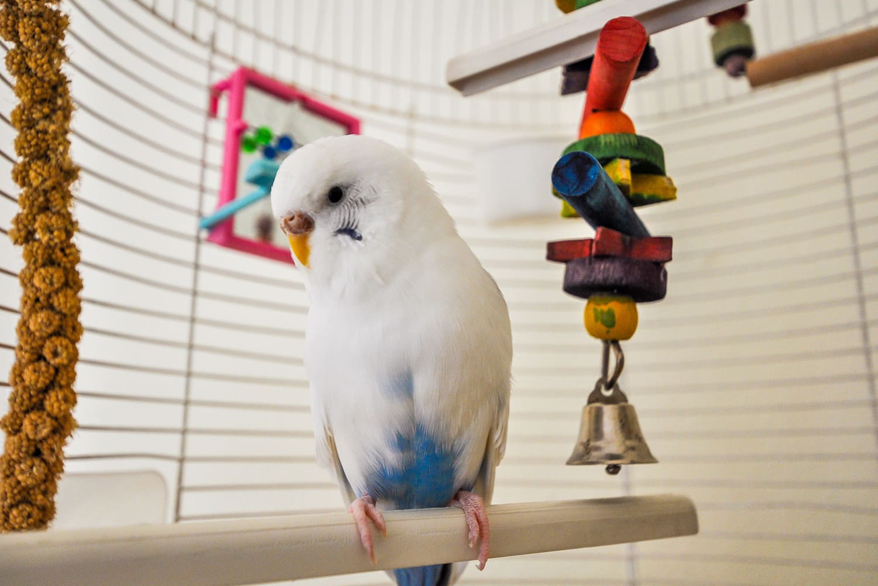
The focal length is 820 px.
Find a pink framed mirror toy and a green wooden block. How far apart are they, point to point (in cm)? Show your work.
Pink framed mirror toy: pixel (261, 156), depth ≈ 39.7 cm
Green wooden block: pixel (623, 149), depth ≈ 28.9 cm
Gap across the image ≈ 15.1 cm
Depth gap = 39.7 − 28.9 = 10.8 cm
Total distance = √(gap across the image² + depth gap²) = √(15.1² + 10.8²) = 18.6 cm
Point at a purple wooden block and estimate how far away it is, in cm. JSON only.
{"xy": [616, 278], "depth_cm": 29.1}
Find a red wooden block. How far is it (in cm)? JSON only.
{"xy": [612, 247], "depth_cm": 29.2}
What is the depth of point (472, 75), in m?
0.331
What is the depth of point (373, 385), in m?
0.260
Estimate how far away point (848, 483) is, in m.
0.413
